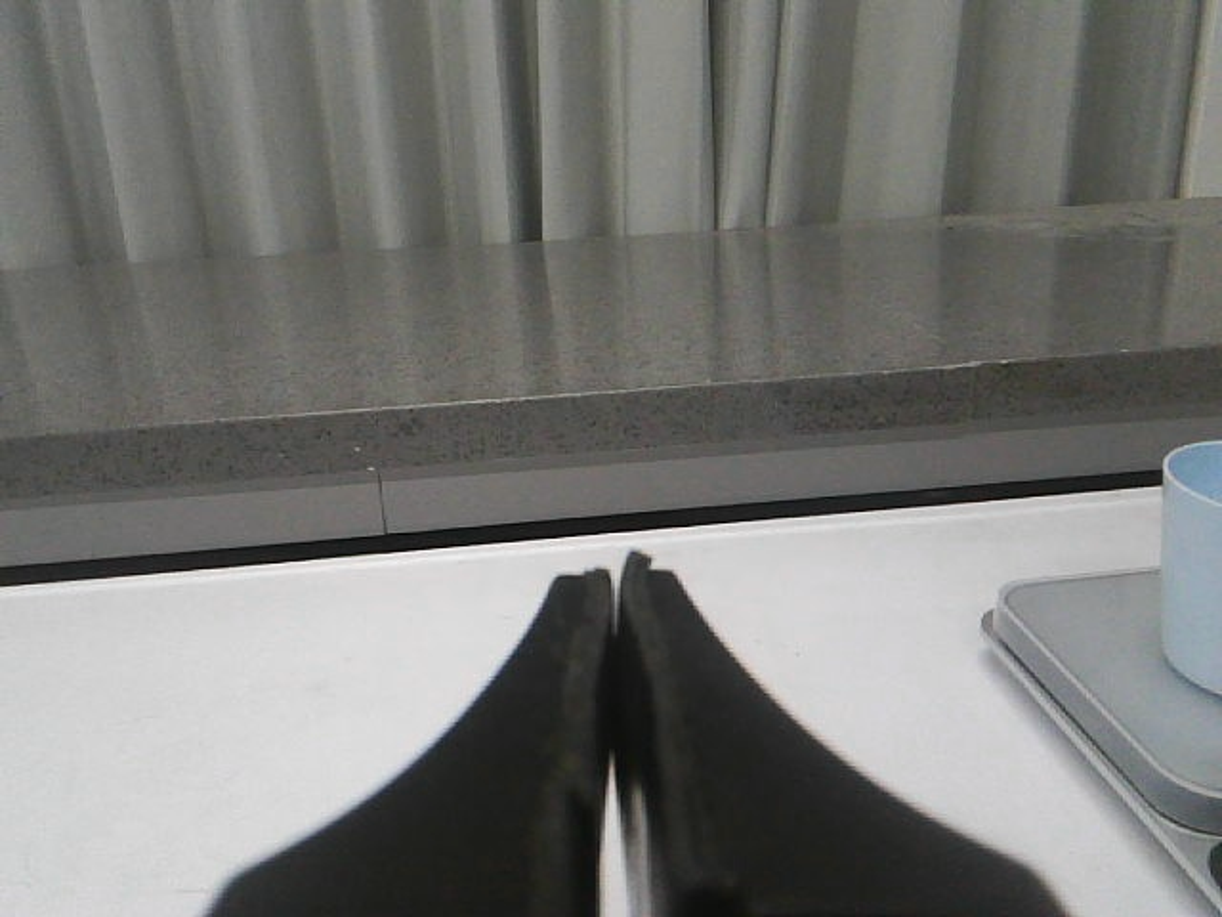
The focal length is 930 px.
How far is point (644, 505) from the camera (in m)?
0.61
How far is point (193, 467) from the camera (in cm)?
56.1
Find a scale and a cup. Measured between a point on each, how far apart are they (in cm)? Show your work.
Scale: at (1079, 640), depth ≈ 40.6 cm
Cup: at (1194, 467), depth ≈ 37.9 cm
Gap in the image plane ≈ 8.3 cm
Depth gap = 40.6 - 37.9 = 2.7 cm
Distance = √(gap in the image plane² + depth gap²) = √(8.3² + 2.7²) = 8.7 cm
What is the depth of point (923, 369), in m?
0.58
